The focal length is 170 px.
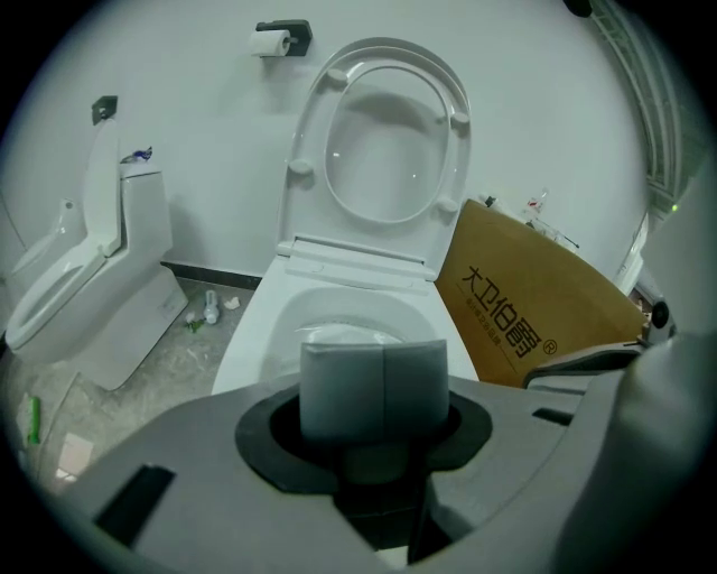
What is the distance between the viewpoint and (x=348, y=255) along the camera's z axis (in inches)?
13.98

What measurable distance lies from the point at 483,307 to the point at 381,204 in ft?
1.425

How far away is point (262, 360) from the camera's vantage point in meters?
0.176

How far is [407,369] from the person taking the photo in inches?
2.59

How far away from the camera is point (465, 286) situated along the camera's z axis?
0.553 metres

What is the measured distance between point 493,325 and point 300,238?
56.4 centimetres

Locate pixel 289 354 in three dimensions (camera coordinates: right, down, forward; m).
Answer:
(-0.132, 0.130, 0.291)

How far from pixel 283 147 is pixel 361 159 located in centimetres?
37.2

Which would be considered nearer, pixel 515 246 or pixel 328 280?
pixel 328 280

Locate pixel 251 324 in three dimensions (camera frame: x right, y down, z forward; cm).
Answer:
(-14.9, 5.3, 20.7)

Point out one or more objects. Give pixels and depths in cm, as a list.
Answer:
- seat lid [392,135]: 29.8 cm

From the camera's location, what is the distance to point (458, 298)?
0.577 m

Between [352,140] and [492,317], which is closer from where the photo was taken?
[352,140]

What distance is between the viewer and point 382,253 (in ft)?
1.224

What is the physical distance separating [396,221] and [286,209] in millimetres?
221

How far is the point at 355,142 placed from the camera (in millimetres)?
300

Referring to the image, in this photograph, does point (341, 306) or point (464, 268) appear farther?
point (464, 268)

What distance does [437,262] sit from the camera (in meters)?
0.385
